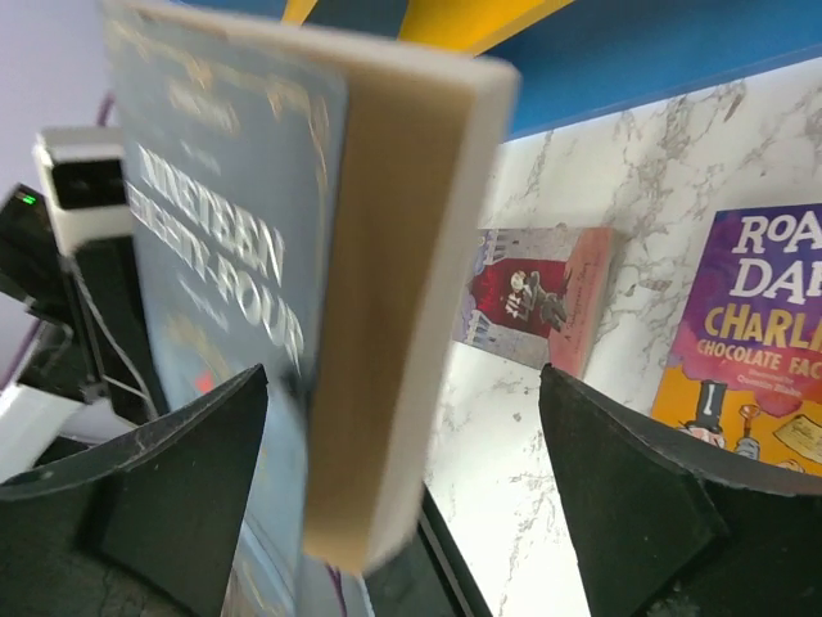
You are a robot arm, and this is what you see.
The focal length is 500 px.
how far is the cover at (233, 314) in front of gripper along the direction its pointing Approx. 25 mm.
Compute the depth of the orange-edged book at (537, 282) in camera coordinates. Approx. 469 mm.
Can you confirm the orange-edged book at (537, 282) lies to the right of the end effector? Write 1 for yes and 0 for no. 1
Relative to the hand, does the cover at (233, 314) fall on the left or right? Left.
